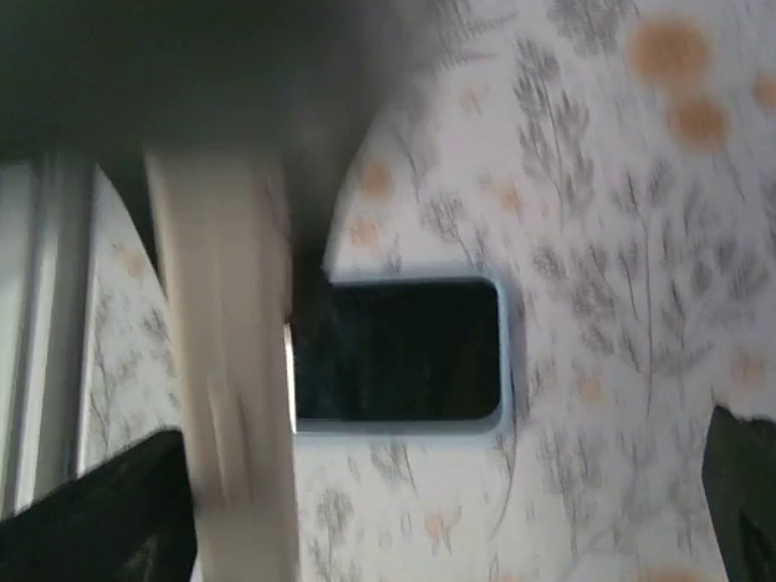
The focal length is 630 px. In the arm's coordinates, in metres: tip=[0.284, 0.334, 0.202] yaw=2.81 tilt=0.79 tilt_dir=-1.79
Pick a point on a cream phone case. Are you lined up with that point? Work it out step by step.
Cream phone case: at (224, 254)
Where the gripper would land if lowered straight down: (524, 460)
Offset right in the picture ≈ -0.021 m
Offset up in the picture ≈ 0.020 m
Picture right, in the arm's axes = (cos(yaw), sin(yaw)) = (cos(2.81), sin(2.81)) = (-0.946, 0.326)
Picture up, in the arm's axes = (-sin(yaw), cos(yaw)) = (-0.326, -0.946)
Move = offset right * picture right + offset up * picture up = -0.021 * (-0.946, 0.326) + 0.020 * (-0.326, -0.946) = (0.013, -0.026) m
New position = tip + move = (0.284, 0.334) + (0.013, -0.026) = (0.297, 0.308) m
Length of the move = sqrt(0.013^2 + (-0.026)^2) = 0.029 m
Lined up (within 0.02 m)? 0.029 >= 0.02, so no
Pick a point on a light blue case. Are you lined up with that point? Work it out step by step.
Light blue case: at (315, 433)
Where the gripper would land if lowered straight down: (524, 460)
Offset right in the picture ≈ -0.096 m
Offset up in the picture ≈ 0.011 m
Picture right, in the arm's axes = (cos(yaw), sin(yaw)) = (cos(2.81), sin(2.81)) = (-0.946, 0.326)
Picture up, in the arm's axes = (-sin(yaw), cos(yaw)) = (-0.326, -0.946)
Move = offset right * picture right + offset up * picture up = -0.096 * (-0.946, 0.326) + 0.011 * (-0.326, -0.946) = (0.087, -0.042) m
New position = tip + move = (0.284, 0.334) + (0.087, -0.042) = (0.371, 0.292) m
Length of the move = sqrt(0.087^2 + (-0.042)^2) = 0.097 m
Lined up (within 0.02 m)? 0.097 >= 0.02, so no
